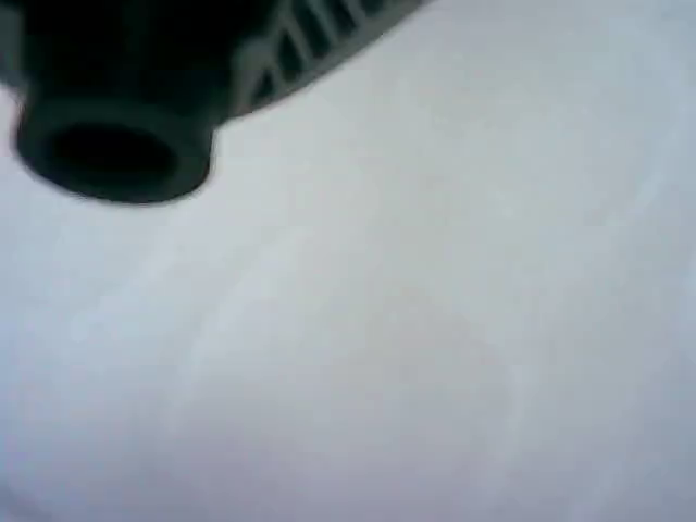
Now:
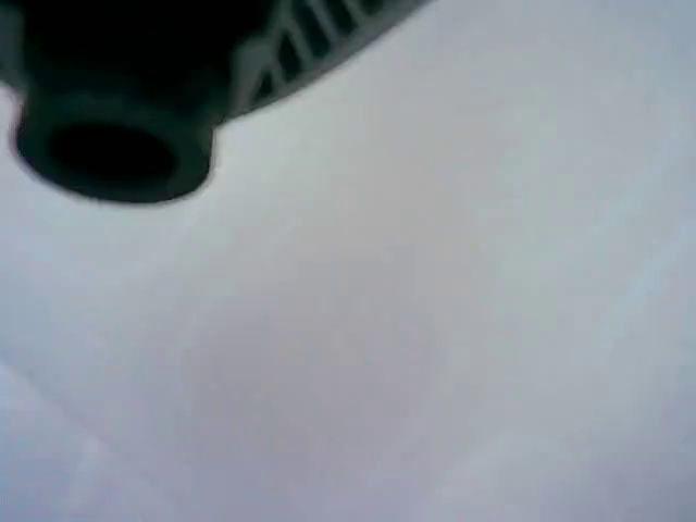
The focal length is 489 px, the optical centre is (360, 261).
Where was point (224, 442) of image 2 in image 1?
[220, 448]
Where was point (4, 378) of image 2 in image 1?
out of view
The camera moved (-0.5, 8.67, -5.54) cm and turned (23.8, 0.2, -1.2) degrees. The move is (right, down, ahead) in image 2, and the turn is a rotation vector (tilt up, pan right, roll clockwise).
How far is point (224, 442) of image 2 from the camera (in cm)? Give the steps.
Match in image 1: (220, 448)
Lens distortion: small
Without the rotation = (220, 448) rotated by (-23.8, -0.2, 1.2) degrees = (166, 741)
Parallax in y = 741 - 442 = 299 px
Pixels from centre = 741 - 261 = 480 px
Depth = (focal length · move down - pixels from centre · move ahead) / parallax = (489 · 8.67 - 480 · (-5.54)) / 299 = (4239.63 - (-2659.2)) / 299 = 6898.83 / 299 = 23.1 cm
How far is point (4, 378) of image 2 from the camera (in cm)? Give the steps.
Match in image 1: out of view, so can't triangulate
Depth ≈ 23.5 cm
